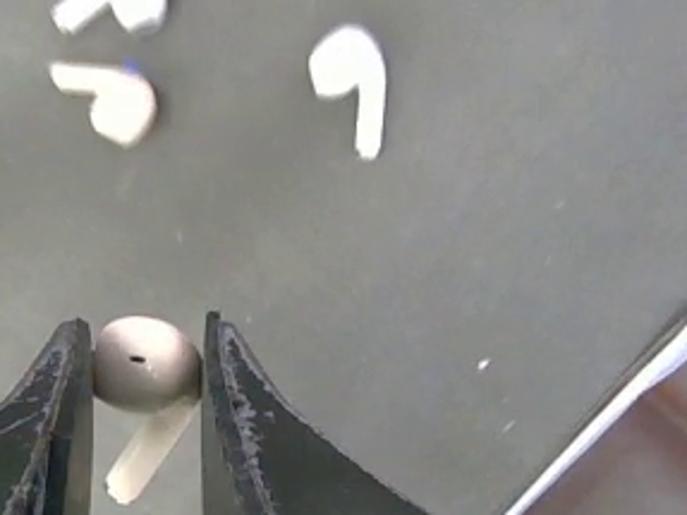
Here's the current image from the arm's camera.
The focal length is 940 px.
Input: Need depth of the spot at pixel (53, 63) from the camera. Reply in plain English.
Output: Somewhere near 249 mm.
Input: Need depth of the spot at pixel (604, 39) from the camera. Reply in plain English.
Output: Somewhere near 247 mm.
Input: Need depth of the spot at pixel (58, 348) from the camera. Reply in plain English.
Output: Somewhere near 123 mm.
Input: Need depth of the spot at pixel (13, 142) from the camera. Reply in plain English.
Output: Somewhere near 248 mm.
